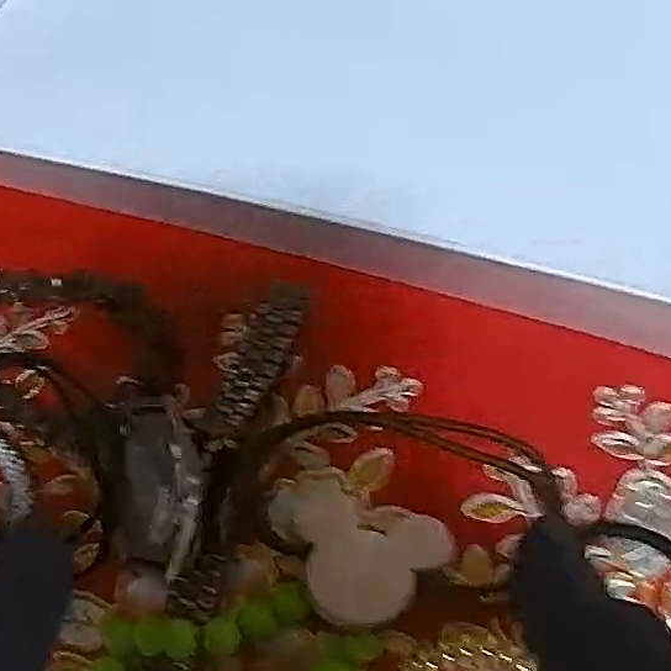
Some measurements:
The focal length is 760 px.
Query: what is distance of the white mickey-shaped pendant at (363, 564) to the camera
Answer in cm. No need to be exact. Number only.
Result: 16
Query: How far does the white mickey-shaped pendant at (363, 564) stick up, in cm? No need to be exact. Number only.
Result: 2
